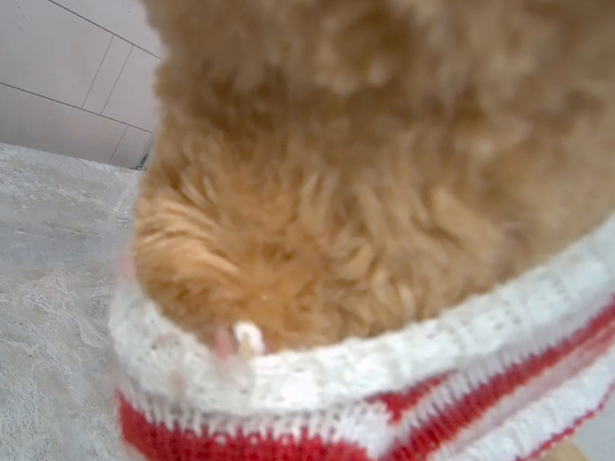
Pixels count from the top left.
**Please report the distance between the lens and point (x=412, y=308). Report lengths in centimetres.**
6.8 cm from the camera.

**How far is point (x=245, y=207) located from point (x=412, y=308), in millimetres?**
Around 29 mm, point to point.

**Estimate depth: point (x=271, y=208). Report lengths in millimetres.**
Close to 64 mm.

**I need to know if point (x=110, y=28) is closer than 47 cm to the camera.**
no

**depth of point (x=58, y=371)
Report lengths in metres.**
That's 0.327 m.

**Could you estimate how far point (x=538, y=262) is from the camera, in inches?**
Maybe 2.9 in.

